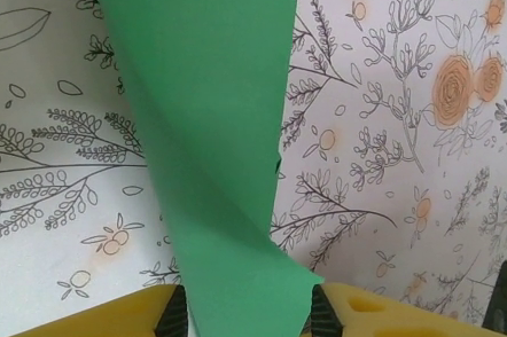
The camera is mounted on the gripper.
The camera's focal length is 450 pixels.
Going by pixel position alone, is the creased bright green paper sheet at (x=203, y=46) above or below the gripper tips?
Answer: above
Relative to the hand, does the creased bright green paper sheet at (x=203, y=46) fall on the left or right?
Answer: left
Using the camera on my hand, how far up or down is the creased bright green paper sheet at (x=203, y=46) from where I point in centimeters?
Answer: up 3.9 cm
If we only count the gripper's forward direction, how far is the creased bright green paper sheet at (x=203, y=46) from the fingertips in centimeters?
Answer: 6.2 cm
